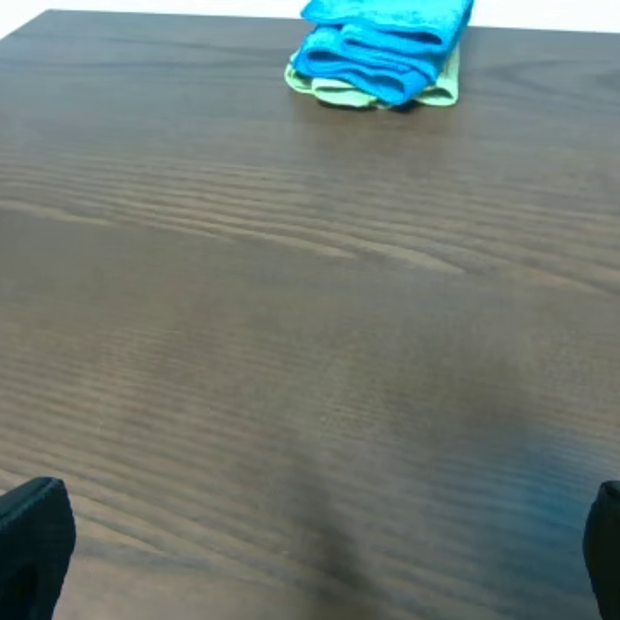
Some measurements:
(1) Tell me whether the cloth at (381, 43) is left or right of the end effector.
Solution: right
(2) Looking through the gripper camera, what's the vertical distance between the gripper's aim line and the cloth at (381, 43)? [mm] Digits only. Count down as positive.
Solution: -68
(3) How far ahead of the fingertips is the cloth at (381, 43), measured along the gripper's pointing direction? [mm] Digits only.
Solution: 386
